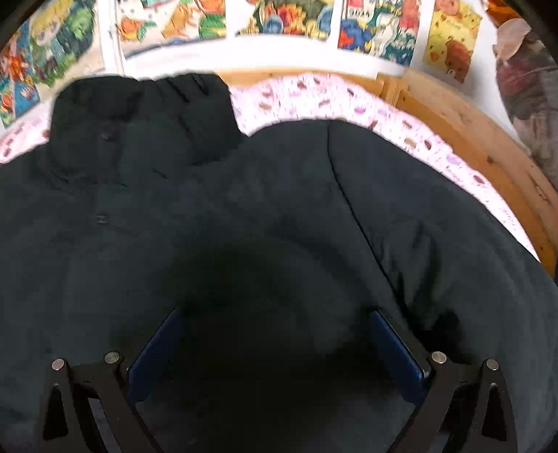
depth of the point at (192, 423)
Answer in meters. Digits only. Answer: 0.072
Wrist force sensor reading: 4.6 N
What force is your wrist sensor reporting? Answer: 4.6 N
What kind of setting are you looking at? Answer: It looks like a bed with a wooden frame and patterned bedding.
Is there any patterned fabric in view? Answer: Yes, there is.
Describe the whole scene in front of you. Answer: A large, bulky black garment fills most of the view, lying over pale pink patterned bedding. Behind it are a wooden rail and a row of colorful illustrated panels. Dark gripper parts with round fasteners show along the bottom edge.
closer to camera: the point at (160, 256) or the large black padded jacket near (213, 210)? Answer: point at (160, 256)
